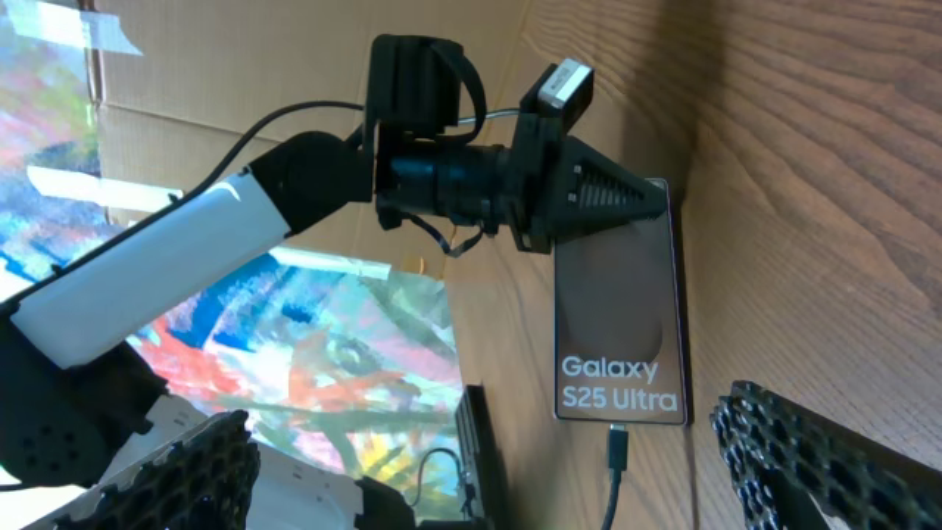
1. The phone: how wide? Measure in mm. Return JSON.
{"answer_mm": 77}
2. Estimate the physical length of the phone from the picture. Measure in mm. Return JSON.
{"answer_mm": 123}
